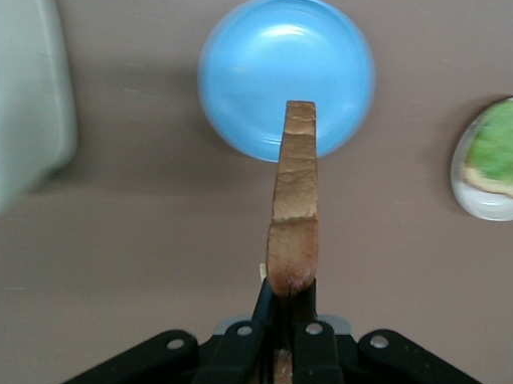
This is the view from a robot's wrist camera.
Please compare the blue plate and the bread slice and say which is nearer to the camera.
The bread slice.
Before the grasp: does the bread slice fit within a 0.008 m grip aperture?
No.
